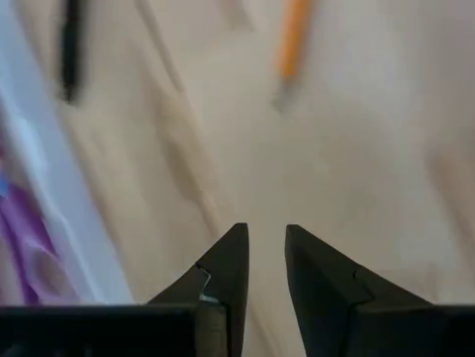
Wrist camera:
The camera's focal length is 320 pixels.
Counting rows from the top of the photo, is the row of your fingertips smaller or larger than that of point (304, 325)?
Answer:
The row number is smaller for the fingertips.
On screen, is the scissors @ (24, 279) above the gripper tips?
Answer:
No.
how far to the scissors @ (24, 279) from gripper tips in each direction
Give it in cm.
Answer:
About 13.8 centimeters left, 6.4 centimeters down and 6.2 centimeters forward.
